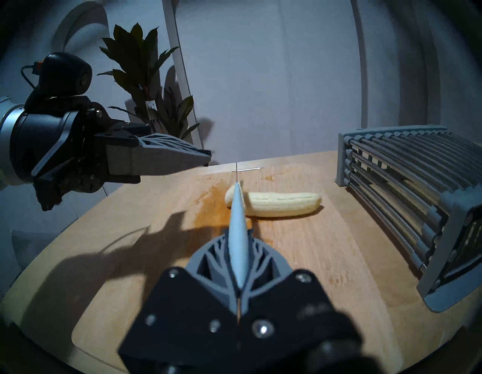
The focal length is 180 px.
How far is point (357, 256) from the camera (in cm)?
15.3
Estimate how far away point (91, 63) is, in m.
1.375
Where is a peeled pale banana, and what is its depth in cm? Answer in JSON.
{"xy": [260, 204], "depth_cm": 21.8}
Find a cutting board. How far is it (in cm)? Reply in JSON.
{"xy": [315, 242], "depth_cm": 18.0}
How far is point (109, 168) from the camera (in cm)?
13.6
